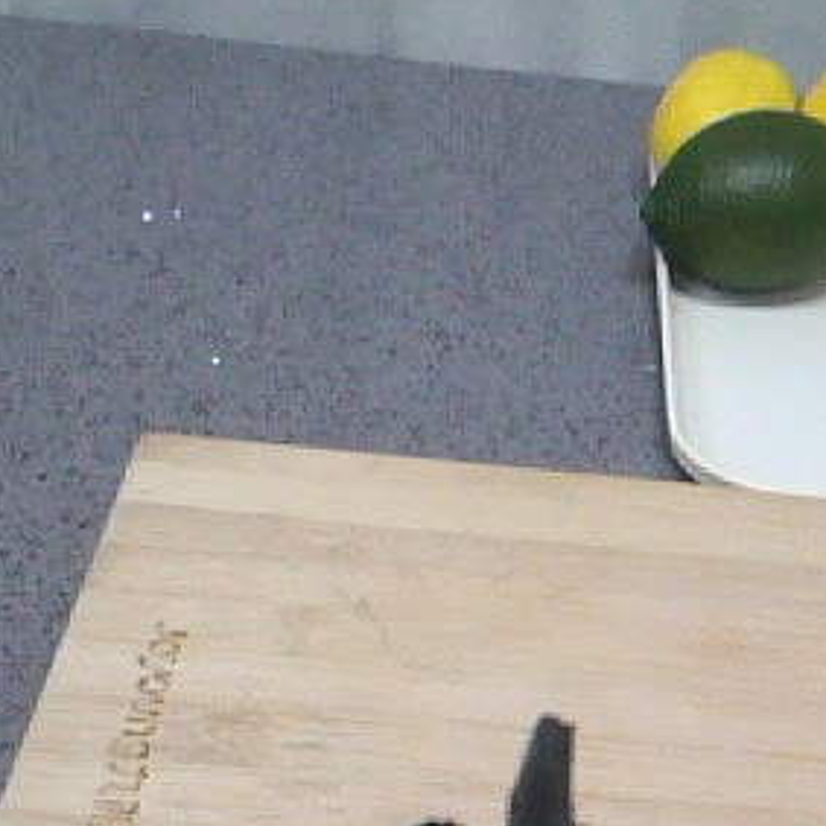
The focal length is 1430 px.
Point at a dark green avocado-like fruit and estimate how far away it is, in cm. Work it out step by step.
Position in the image: (763, 202)
Endpoints: (719, 121), (803, 288)
Size in the image = sqrt((803 - 719)**2 + (288 - 121)**2) = 187 px
Actual size ~ 6.9 cm
Distance from the camera = focal length * actual size / size in the image = 1430 * 6.9 / 187 = 52.8 cm
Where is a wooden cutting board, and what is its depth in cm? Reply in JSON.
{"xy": [316, 652], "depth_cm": 37.4}
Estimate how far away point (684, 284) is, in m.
0.561
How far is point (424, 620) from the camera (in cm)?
38.7
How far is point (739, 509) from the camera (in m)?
0.437
